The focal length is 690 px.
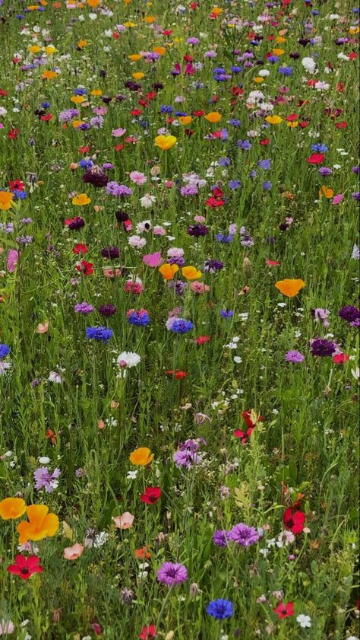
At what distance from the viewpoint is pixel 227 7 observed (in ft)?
20.2

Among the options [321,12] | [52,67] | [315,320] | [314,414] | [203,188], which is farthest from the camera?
[321,12]

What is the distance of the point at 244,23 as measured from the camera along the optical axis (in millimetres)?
5469

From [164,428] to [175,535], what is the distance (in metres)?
0.51

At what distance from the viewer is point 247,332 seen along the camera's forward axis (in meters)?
2.48

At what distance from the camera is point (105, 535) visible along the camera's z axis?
5.65 ft

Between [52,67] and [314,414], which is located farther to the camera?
[52,67]

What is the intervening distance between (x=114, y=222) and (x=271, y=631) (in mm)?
2027

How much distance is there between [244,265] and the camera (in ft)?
7.96

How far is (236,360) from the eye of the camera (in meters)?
2.30

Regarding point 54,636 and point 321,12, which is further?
point 321,12

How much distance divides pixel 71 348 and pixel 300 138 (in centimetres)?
197

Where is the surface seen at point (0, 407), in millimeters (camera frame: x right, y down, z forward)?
(-564, 274, 2176)

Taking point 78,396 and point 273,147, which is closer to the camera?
point 78,396

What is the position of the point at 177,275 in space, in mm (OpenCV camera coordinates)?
(-10, -174, 2734)

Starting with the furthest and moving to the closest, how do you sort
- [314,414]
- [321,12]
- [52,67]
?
1. [321,12]
2. [52,67]
3. [314,414]

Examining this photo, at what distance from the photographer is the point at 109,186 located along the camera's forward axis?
2992 millimetres

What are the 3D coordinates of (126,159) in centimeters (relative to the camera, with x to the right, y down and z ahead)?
(-28, -84, 363)

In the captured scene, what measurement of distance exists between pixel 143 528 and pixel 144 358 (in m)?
0.69

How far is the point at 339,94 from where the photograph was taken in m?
4.39

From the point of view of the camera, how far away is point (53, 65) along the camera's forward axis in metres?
4.89

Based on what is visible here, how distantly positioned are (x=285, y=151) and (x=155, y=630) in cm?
270

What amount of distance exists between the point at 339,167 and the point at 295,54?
4.68 feet
